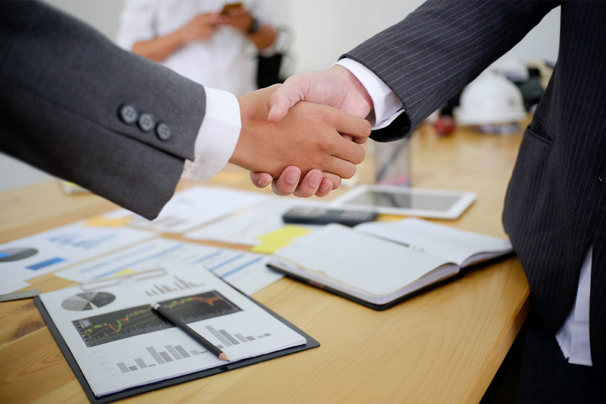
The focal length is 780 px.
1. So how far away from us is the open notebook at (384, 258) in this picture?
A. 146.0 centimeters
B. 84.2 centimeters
B
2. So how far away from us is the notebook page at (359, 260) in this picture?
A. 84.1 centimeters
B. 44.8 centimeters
A
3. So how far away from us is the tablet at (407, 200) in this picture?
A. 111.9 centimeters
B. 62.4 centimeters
A
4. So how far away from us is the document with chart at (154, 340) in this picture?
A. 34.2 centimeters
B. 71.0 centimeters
B
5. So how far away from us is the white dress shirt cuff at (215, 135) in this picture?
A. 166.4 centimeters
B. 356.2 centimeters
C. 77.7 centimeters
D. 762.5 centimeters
C
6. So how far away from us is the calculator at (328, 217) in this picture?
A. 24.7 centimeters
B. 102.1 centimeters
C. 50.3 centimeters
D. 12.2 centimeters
B
